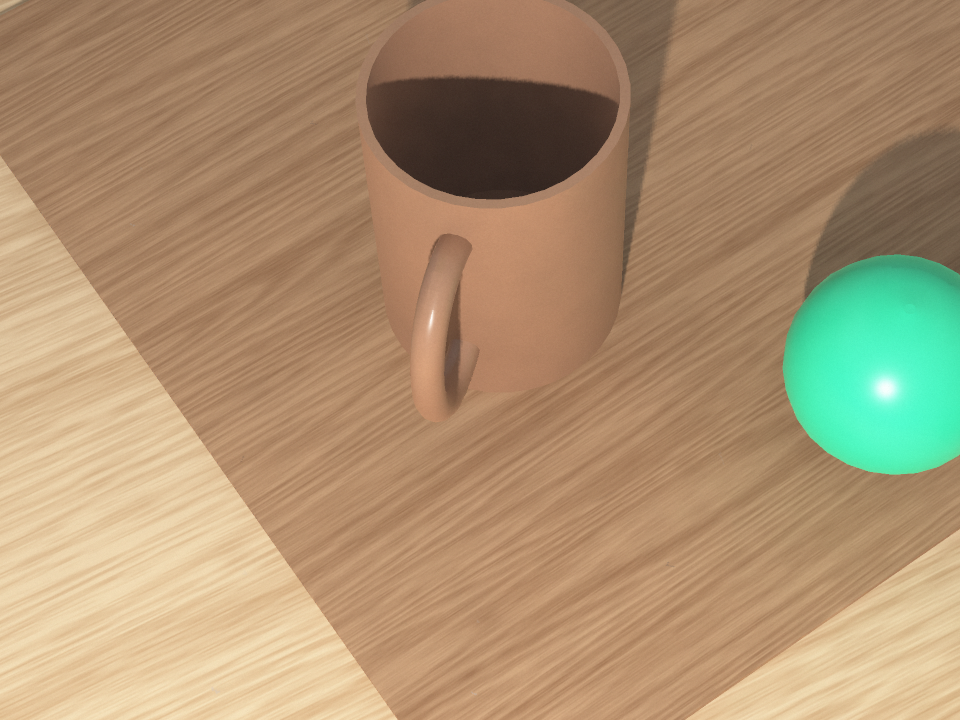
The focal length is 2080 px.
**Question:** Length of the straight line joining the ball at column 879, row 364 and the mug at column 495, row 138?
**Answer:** Close to 6.0 inches.

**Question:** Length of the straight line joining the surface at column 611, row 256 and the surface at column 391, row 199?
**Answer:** Close to 3.1 inches.

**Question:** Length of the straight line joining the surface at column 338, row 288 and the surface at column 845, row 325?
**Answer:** Close to 6.9 inches.

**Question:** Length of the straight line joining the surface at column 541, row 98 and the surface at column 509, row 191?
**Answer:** Close to 2.2 inches.

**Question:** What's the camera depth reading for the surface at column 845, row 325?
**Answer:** It's about 23.9 inches away.

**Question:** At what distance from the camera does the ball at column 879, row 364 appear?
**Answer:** Roughly 23.6 inches.

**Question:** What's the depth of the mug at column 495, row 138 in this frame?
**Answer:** It's about 26.6 inches away.

